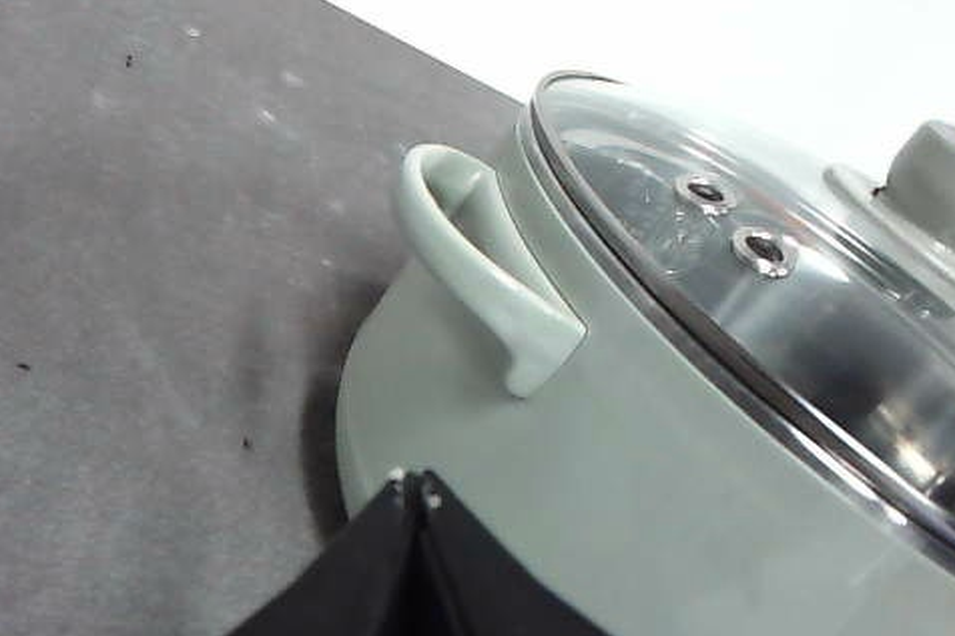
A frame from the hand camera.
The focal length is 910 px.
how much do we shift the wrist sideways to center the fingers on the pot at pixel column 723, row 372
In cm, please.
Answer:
Roughly 6.5 cm right.
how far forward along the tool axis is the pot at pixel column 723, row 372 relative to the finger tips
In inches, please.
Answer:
2.4 in more.
